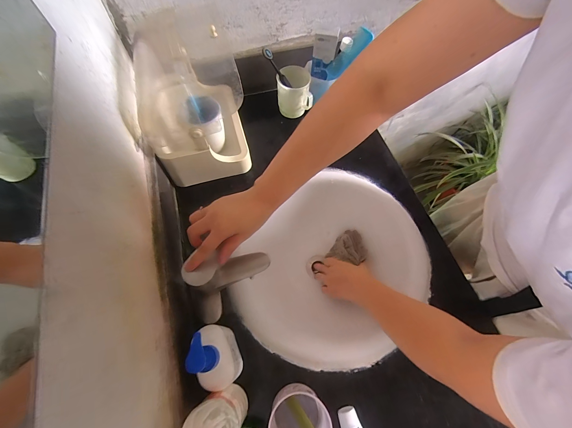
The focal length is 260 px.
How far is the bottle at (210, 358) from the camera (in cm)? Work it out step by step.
Endpoints: (213, 324), (213, 392)
True size ≈ 10.2 cm
Size in the image = 392 - 324 = 68 px
Depth = focal length × true size / size in the image = 260 × 10.2 / 68 = 39.0 cm
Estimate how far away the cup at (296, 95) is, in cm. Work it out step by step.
Endpoints: (291, 65), (296, 118)
True size ≈ 13.8 cm
Size in the image = √((296 - 291)² + (118 - 65)²) = 53 px
Depth = focal length × true size / size in the image = 260 × 13.8 / 53 = 67.7 cm
